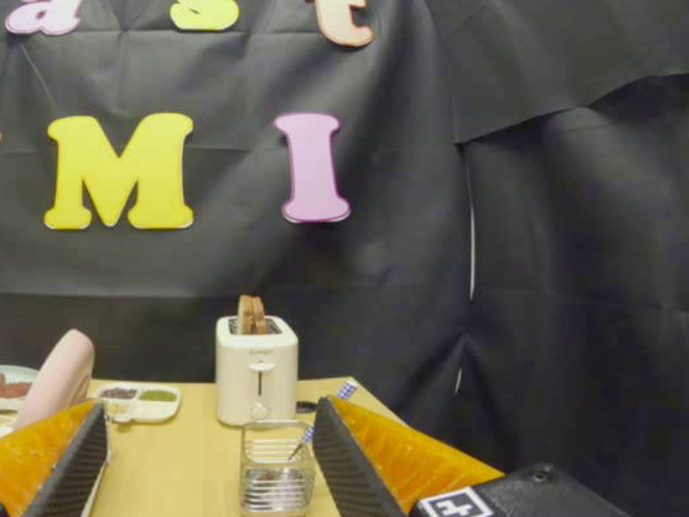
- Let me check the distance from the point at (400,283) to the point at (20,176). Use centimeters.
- Estimated: 97.5 cm.
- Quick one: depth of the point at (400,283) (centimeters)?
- Maybe 106.3 cm.
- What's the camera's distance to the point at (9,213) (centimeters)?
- The camera is 71.0 cm from the point at (9,213).
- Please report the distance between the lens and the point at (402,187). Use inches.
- Depth: 41.9 in.
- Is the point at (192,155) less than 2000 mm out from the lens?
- Yes.
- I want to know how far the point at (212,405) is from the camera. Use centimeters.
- Looks like 66.0 cm.
